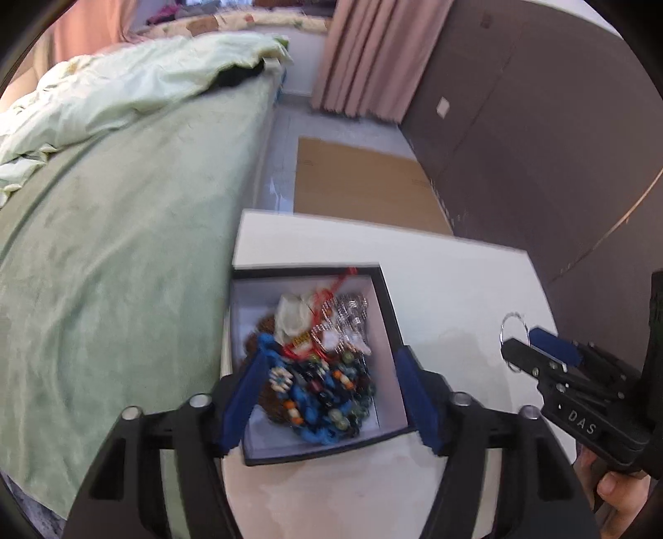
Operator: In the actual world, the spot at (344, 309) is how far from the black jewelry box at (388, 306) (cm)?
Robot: 3.6 centimetres
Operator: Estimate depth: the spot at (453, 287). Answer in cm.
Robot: 26.9 centimetres
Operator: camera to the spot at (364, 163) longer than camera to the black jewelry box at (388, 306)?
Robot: yep
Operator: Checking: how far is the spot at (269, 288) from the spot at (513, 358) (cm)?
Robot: 18.5 centimetres
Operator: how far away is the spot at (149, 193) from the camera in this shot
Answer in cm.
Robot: 23.8 centimetres
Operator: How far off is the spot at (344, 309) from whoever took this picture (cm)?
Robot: 19.2 centimetres
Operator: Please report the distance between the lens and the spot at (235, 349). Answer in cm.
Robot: 14.4 centimetres
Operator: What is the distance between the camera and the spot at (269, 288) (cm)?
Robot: 17.5 centimetres
